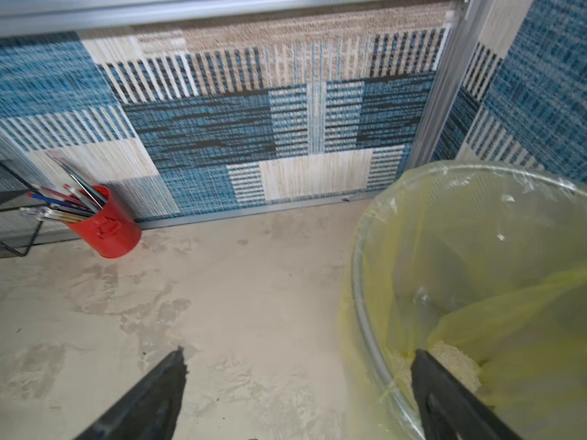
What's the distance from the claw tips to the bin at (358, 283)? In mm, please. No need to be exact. About 106 millimetres.
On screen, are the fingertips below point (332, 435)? No.
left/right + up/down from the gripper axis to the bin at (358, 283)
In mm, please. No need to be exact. Right 43 millimetres, then down 35 millimetres.
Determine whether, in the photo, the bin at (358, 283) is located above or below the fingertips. Above.
